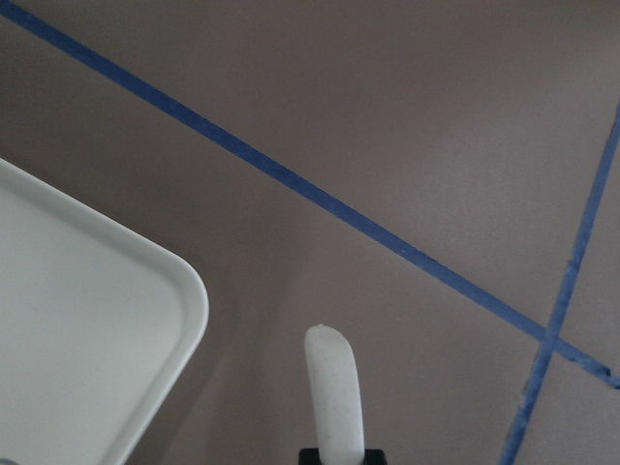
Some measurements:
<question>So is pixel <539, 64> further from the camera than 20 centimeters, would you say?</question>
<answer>Yes.</answer>
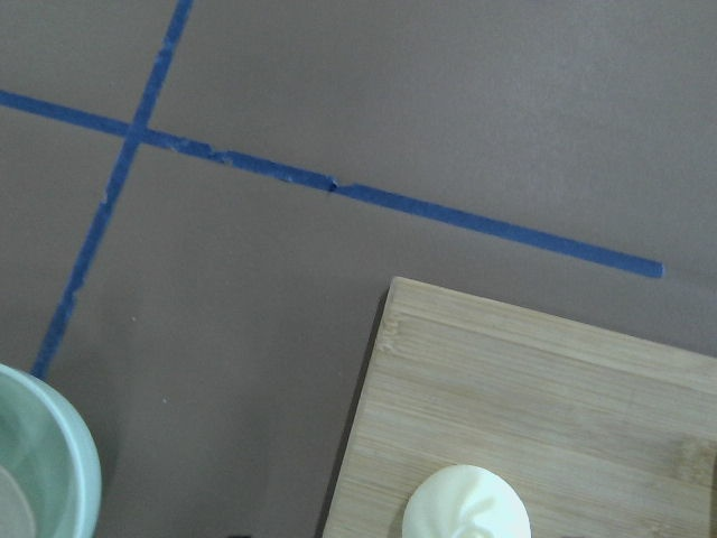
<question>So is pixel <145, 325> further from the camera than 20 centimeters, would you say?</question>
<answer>Yes.</answer>
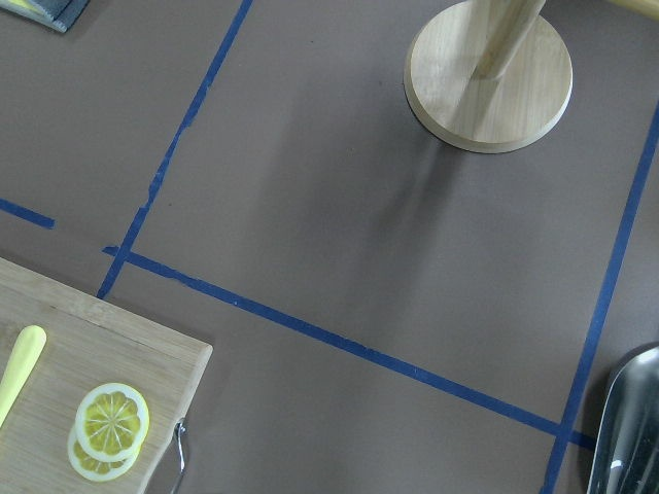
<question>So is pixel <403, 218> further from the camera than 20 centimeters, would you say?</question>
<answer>Yes.</answer>
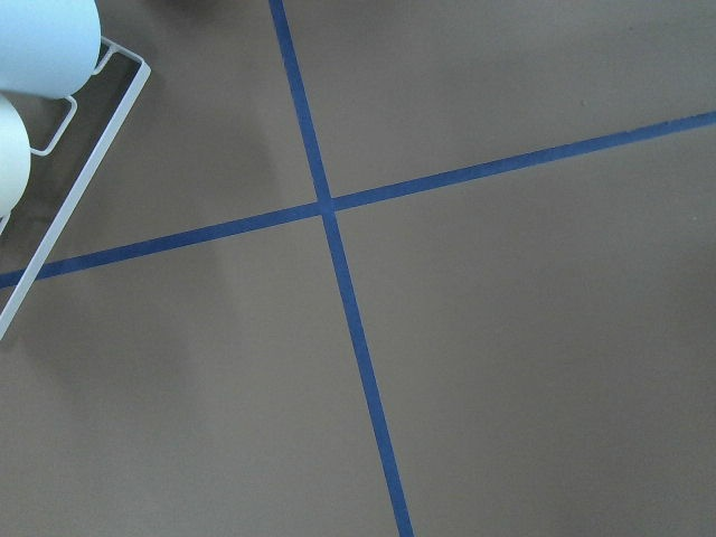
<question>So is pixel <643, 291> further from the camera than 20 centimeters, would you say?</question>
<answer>Yes.</answer>
